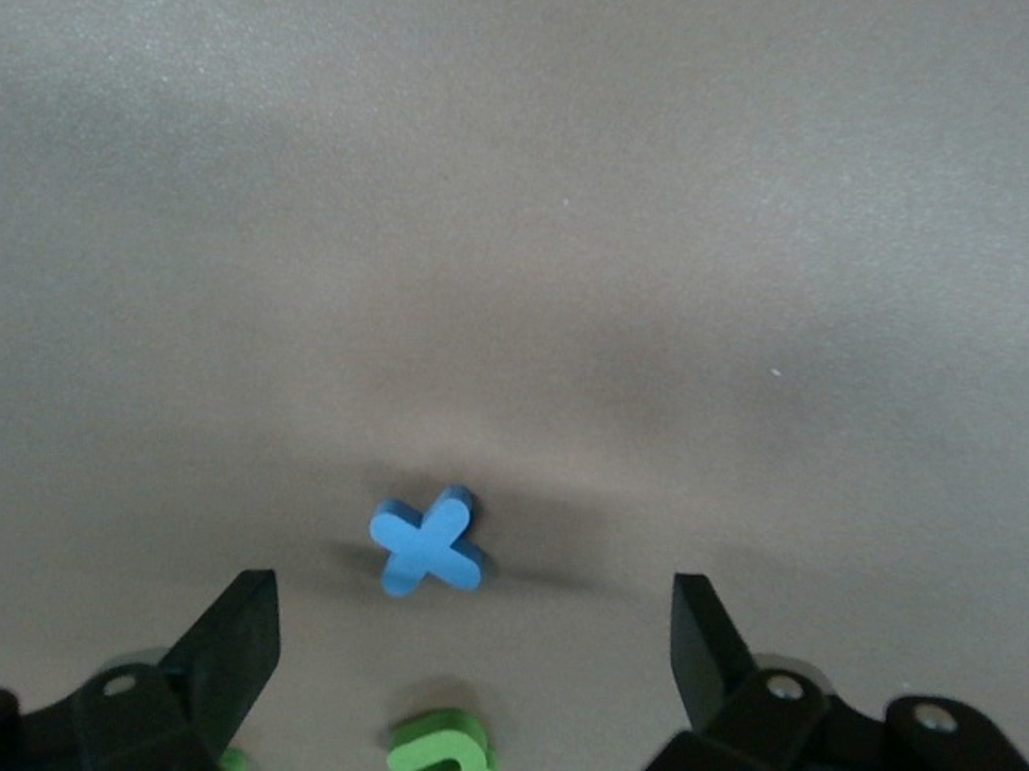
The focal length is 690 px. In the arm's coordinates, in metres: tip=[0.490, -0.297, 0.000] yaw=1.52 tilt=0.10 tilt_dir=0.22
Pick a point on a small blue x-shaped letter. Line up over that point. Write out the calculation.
Small blue x-shaped letter: at (428, 542)
Where the gripper would land: (476, 590)
Gap right in the image: about -0.011 m
Gap up in the image: about 0.017 m
Image right, in the arm's axes = (cos(yaw), sin(yaw)) = (cos(1.52), sin(1.52)) = (0.051, 0.999)
Image up, in the arm's axes = (-sin(yaw), cos(yaw)) = (-0.999, 0.051)
Move = gap right * image right + gap up * image up = -0.011 * (0.051, 0.999) + 0.017 * (-0.999, 0.051) = (-0.018, -0.010) m
Goal = tip + move = (0.490, -0.297) + (-0.018, -0.010) = (0.472, -0.307) m
Distance to move = sqrt((-0.018)^2 + (-0.010)^2) = 0.021 m
Lined up before the move (within 0.02 m)? 0.021 >= 0.02, so no
